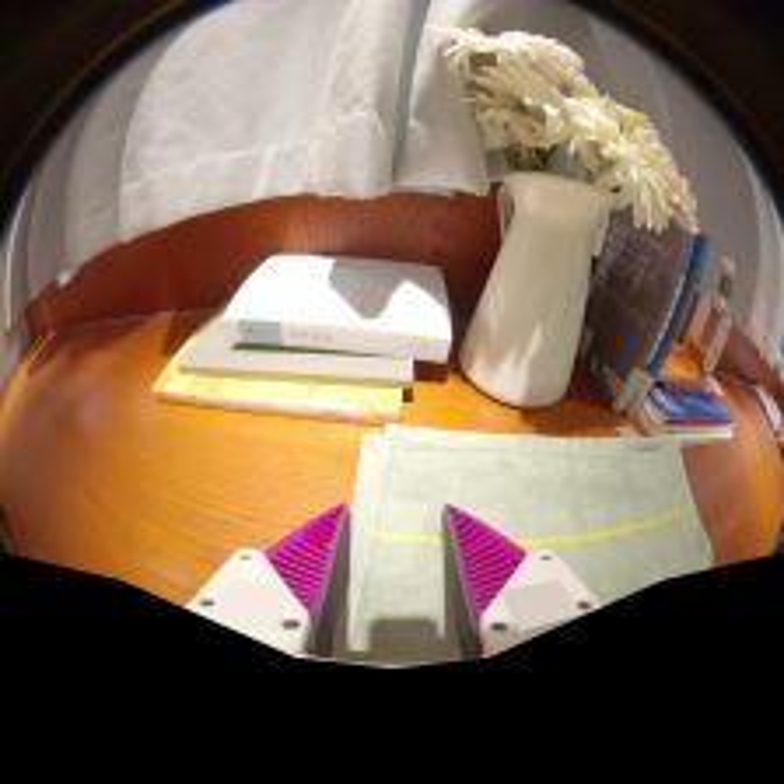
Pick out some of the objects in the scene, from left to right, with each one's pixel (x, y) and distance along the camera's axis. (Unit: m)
white book: [208, 351], 0.290 m
yellow book: [281, 397], 0.265 m
white book: [316, 302], 0.283 m
white pitcher vase: [523, 337], 0.250 m
green cloth: [617, 512], 0.187 m
dark blue book: [638, 278], 0.230 m

